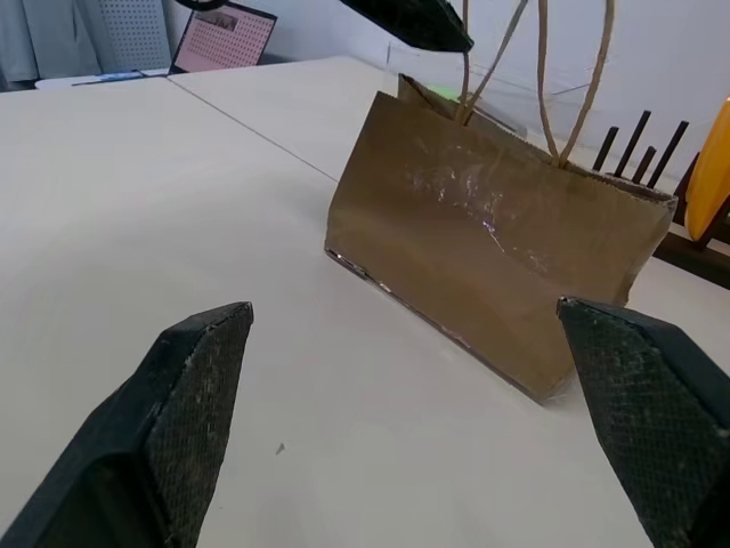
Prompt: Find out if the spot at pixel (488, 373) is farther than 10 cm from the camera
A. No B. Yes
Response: B. Yes

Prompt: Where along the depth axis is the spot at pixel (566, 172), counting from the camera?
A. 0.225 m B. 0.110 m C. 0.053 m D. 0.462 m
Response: A. 0.225 m

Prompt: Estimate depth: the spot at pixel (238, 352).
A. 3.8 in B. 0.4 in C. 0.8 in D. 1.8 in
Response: A. 3.8 in

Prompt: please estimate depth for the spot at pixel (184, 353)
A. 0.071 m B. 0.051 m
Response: A. 0.071 m

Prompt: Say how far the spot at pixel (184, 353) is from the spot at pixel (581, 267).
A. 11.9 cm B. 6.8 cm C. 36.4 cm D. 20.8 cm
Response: D. 20.8 cm

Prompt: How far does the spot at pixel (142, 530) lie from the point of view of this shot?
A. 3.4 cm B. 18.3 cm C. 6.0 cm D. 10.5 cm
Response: C. 6.0 cm

